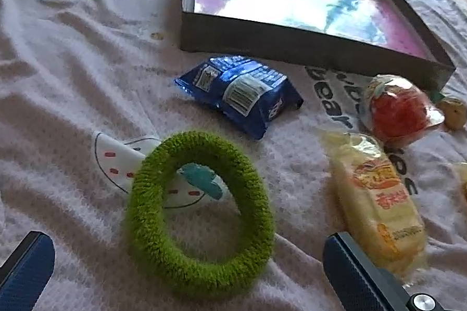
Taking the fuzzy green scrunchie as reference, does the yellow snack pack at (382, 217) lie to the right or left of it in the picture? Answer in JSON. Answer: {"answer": "right"}
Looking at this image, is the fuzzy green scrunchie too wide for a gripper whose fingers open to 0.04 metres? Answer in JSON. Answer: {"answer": true}
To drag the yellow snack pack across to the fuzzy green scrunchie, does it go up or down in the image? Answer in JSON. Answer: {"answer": "down"}
